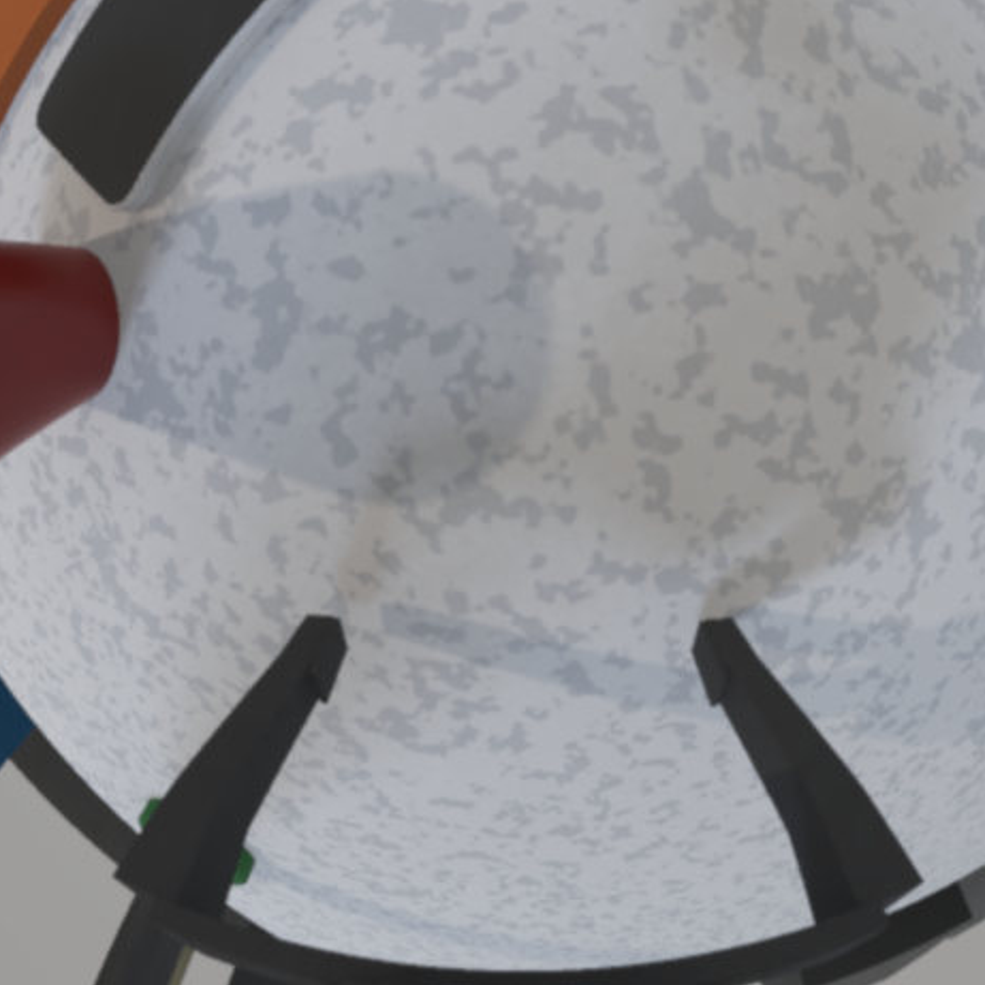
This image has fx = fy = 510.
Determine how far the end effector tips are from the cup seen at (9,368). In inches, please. Approx. 6.0 inches
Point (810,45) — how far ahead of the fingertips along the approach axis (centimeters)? Approx. 1.5 centimeters
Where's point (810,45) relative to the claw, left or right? Right
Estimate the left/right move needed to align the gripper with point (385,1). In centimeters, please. 3.3 centimeters left
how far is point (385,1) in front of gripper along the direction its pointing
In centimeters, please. Approx. 2.1 centimeters
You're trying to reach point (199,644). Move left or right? Left
